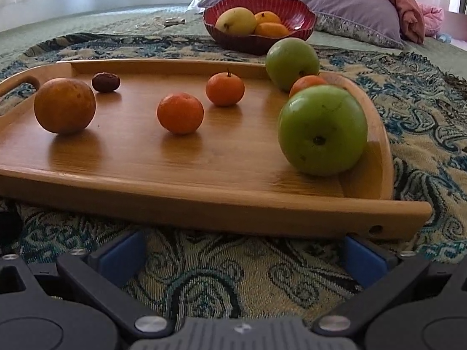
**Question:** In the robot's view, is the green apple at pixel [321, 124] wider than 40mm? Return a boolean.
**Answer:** True

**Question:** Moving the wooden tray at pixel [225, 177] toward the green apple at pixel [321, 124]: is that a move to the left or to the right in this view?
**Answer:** right

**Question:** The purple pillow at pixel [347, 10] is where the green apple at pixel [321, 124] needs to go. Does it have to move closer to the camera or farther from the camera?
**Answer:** farther

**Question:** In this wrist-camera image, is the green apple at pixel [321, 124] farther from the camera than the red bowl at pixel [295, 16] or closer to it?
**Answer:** closer

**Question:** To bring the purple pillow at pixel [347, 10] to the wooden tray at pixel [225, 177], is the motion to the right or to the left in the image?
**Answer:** left

